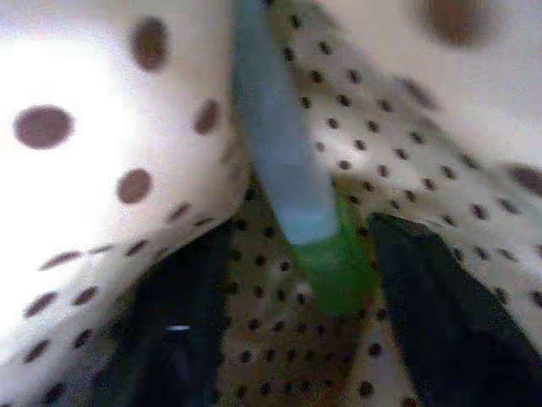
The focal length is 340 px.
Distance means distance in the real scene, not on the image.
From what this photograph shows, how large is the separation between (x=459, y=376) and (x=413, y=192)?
0.049 metres

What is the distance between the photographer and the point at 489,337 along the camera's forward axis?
0.060 m

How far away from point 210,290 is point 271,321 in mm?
50

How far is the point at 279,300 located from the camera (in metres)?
0.113

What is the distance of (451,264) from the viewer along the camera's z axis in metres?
0.074

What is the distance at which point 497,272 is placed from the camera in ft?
0.276

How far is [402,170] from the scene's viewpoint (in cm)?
9.5

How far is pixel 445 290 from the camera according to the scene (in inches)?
2.65

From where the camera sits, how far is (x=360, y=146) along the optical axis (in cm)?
9.9

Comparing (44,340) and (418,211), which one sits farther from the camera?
(418,211)

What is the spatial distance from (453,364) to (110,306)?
0.216 feet

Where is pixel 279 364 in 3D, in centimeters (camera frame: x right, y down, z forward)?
(0.4, 5.3, 10.9)

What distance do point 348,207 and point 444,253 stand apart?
0.112ft

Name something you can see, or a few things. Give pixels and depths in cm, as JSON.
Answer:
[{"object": "green marker", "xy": [326, 263], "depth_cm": 10.4}]

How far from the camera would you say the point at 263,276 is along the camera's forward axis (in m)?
0.113

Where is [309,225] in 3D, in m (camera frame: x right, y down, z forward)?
(0.013, 0.006, 0.099)

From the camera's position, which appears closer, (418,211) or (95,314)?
(95,314)
